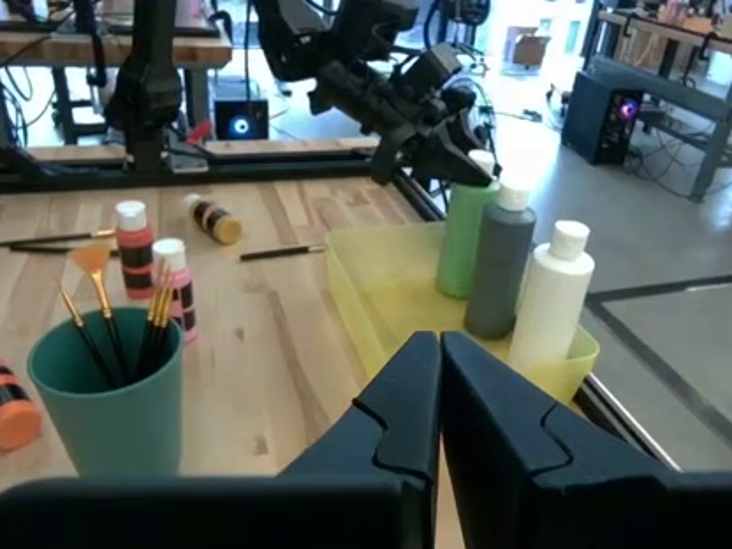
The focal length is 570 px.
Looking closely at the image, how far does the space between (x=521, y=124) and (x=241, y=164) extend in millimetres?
3528

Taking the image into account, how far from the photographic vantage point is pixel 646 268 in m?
2.437

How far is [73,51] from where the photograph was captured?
62.64 inches

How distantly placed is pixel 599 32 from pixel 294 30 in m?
4.023

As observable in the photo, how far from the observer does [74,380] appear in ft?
1.236

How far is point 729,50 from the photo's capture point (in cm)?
277.1

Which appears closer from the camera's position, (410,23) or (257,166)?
(410,23)

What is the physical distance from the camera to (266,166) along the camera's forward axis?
2.952 feet

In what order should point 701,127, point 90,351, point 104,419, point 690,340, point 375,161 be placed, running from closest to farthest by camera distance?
point 104,419, point 90,351, point 375,161, point 690,340, point 701,127

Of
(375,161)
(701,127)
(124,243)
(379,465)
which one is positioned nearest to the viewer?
(379,465)

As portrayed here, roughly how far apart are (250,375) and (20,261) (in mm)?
326

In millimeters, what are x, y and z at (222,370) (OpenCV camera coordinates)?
(-127, 85, 522)

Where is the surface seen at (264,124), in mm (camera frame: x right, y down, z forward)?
(-447, -670, 2562)

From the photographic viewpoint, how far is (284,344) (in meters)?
0.559

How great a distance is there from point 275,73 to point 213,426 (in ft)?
1.201

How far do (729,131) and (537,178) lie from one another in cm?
101.9

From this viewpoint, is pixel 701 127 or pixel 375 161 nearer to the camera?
pixel 375 161

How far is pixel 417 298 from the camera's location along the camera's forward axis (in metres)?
0.640

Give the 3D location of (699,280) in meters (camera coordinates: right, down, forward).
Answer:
(1.431, 0.026, 2.375)

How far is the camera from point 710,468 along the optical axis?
1517 millimetres

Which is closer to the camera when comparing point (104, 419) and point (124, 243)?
point (104, 419)

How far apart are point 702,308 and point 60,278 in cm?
228.3

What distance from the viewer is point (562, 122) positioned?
12.756ft
